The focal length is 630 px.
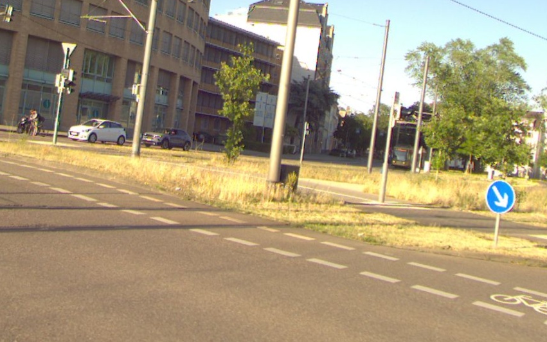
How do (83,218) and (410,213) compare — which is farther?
(410,213)

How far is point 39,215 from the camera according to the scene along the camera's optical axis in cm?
880

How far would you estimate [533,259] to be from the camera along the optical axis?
12135mm

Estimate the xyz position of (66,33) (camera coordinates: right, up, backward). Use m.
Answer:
(-16.29, 10.40, -47.68)

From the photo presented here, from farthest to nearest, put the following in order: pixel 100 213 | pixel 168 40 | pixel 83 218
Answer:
pixel 168 40
pixel 100 213
pixel 83 218

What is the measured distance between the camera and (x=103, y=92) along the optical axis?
53186 millimetres

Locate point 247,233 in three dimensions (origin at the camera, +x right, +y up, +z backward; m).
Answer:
(-0.44, -0.96, -10.30)

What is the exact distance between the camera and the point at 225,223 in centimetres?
1110

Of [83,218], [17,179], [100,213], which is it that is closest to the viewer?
[83,218]

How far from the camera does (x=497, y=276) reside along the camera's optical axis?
392 inches

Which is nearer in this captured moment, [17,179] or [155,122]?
[17,179]

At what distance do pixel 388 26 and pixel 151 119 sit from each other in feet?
77.6

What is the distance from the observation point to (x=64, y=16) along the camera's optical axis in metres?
47.6

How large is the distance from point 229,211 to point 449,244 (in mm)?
4148

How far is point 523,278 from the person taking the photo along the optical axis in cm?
1022

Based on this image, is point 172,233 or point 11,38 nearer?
point 172,233

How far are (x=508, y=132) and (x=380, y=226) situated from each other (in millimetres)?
19297

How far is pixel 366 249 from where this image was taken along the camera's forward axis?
35.2 feet

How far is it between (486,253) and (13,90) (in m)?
40.6

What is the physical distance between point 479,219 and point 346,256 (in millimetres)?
12484

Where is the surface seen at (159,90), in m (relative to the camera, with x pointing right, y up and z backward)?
(-11.41, 7.68, -61.97)

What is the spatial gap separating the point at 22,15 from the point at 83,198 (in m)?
38.3

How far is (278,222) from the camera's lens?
12290 mm
